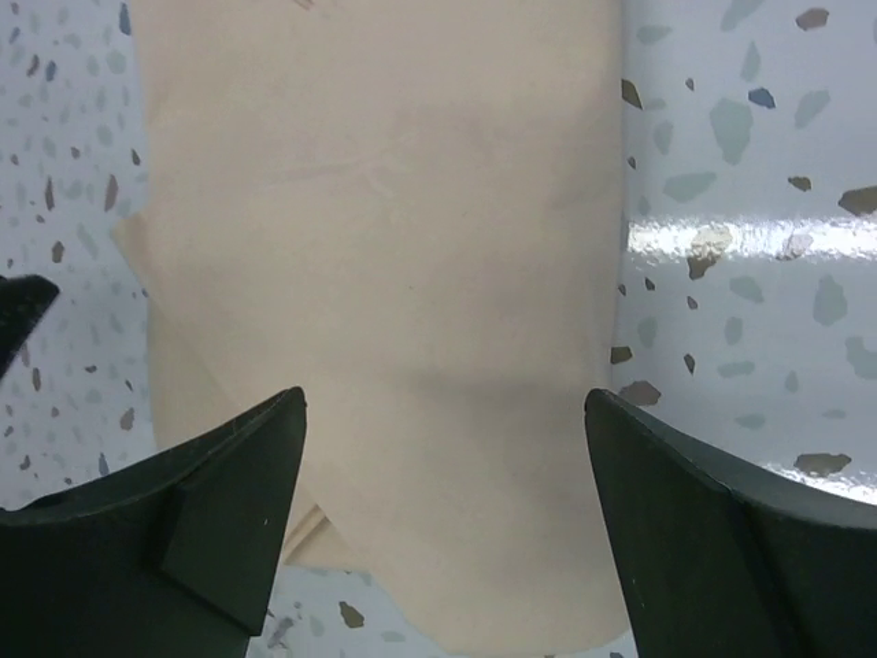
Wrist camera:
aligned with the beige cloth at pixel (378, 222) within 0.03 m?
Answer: No
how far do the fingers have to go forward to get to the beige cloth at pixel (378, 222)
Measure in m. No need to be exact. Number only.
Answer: 0.12
